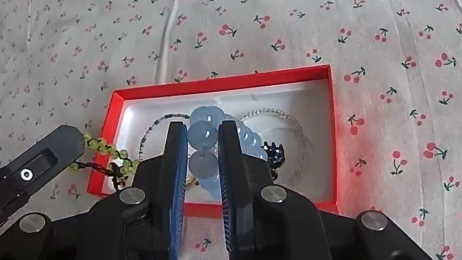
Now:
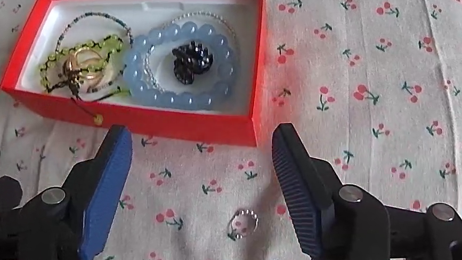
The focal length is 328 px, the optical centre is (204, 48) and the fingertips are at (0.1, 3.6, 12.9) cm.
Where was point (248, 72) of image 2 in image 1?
[325, 154]
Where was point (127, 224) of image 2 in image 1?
out of view
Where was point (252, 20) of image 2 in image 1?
[323, 103]
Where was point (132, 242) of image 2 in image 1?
out of view
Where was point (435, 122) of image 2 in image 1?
out of view
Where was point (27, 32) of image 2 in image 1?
[106, 133]
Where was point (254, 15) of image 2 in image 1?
[325, 98]
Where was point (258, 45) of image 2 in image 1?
[332, 122]
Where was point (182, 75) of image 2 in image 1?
[266, 171]
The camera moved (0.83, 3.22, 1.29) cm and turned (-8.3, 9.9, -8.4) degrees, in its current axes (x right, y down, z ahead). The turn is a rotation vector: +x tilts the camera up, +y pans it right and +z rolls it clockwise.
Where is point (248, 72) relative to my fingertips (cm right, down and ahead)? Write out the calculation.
Match in image 1: (325, 154)
Lens distortion: too large to triangulate
Depth by eye: about 18.9 cm
Right of the camera = (x - centre x) * depth / focal length = (248 - 204) * 18.9 / 328 = 2.5 cm
Down from the camera = (y - centre y) * depth / focal length = (72 - 48) * 18.9 / 328 = 1.4 cm
From the fingertips = (right, down, depth) - fingertips = (2.5, 1.4, 18.9) - (0.1, 3.6, 12.9) = (2.4, -2.2, 6.0) cm
Between the fingers? no
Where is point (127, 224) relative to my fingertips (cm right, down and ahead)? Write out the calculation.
Match in image 1: out of view, so can't triangulate
Depth by eye: about 19.2 cm
Right of the camera: about -5.2 cm
Down from the camera: about 11.7 cm
From the fingertips = (right, down, depth) - fingertips = (-5.2, 11.7, 19.2) - (0.1, 3.6, 12.9) = (-5.3, 8.1, 6.3) cm
Between the fingers? no
